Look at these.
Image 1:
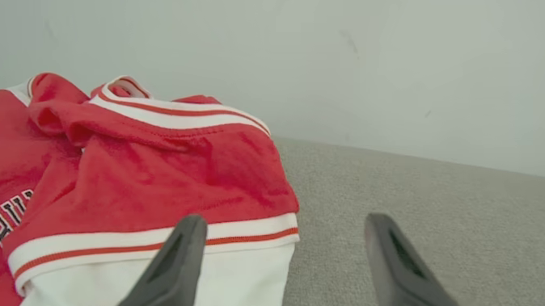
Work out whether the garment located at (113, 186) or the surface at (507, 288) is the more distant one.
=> Probably the surface at (507, 288).
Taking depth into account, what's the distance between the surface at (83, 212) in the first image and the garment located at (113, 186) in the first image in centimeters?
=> Close to 1.9 centimeters.
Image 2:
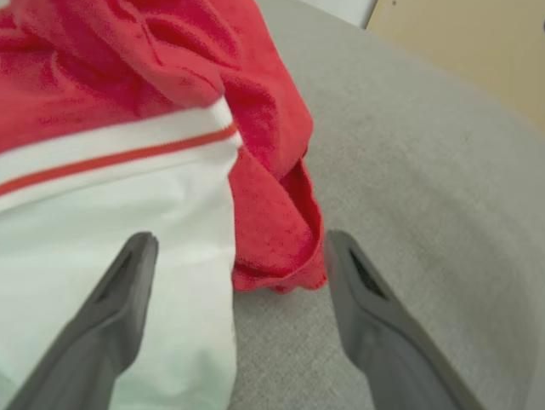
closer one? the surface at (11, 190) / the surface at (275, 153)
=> Should be the surface at (11, 190).
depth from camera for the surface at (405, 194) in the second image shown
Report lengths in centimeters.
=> Roughly 24.9 centimeters.
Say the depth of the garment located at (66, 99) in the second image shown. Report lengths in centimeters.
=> 10.8 centimeters or so.
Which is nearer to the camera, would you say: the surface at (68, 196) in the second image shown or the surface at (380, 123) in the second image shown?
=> The surface at (68, 196) in the second image shown is in front.
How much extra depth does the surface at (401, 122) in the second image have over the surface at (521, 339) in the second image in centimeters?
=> Around 11.4 centimeters, I think.
